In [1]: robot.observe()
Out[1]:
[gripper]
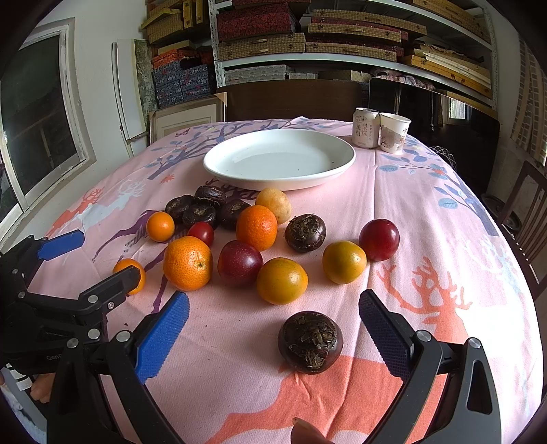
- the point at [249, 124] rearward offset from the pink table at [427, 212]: 15 inches
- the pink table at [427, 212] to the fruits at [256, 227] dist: 9 inches
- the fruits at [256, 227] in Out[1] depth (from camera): 7 inches
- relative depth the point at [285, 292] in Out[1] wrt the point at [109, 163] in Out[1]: -35 inches
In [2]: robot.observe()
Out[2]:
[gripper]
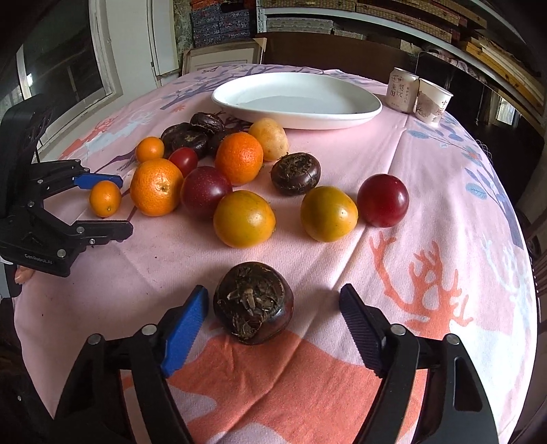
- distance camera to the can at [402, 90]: 11 inches
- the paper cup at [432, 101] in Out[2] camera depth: 10 inches
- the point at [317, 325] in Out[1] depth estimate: 5 inches
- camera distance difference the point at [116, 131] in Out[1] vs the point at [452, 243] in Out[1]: 33 inches
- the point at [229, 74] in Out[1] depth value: 42 inches
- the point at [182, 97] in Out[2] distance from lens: 14 inches
